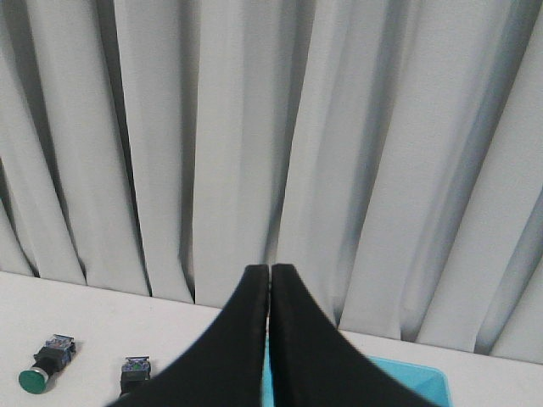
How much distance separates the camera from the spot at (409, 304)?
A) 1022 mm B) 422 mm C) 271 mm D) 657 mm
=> D
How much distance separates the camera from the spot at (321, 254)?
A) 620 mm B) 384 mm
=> A
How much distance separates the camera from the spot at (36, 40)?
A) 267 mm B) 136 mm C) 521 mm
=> C
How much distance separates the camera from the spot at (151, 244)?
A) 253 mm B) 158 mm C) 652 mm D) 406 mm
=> C
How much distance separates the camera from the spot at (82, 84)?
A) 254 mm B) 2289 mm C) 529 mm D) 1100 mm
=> C
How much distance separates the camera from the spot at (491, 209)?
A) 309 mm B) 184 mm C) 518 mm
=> C
